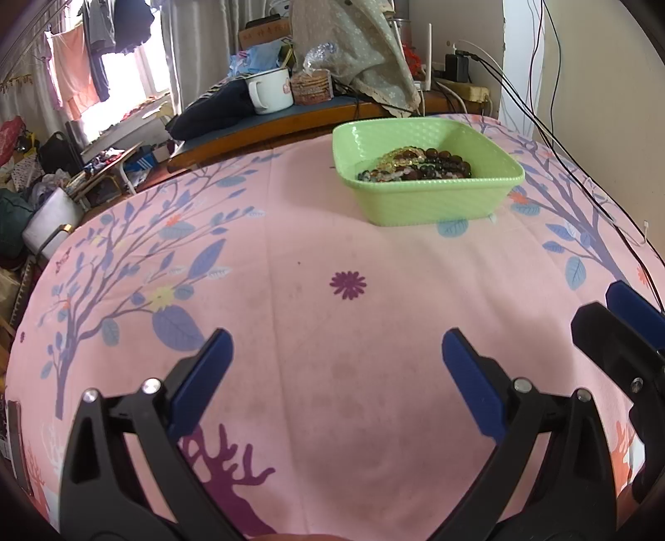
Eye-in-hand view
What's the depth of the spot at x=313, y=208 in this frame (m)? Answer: 0.255
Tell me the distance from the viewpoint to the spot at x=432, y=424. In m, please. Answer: 0.113
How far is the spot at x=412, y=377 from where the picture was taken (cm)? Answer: 13.4
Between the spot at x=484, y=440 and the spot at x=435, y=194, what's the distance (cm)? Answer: 17.3
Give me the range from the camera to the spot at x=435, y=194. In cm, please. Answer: 18.2
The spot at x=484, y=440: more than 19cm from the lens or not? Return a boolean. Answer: False
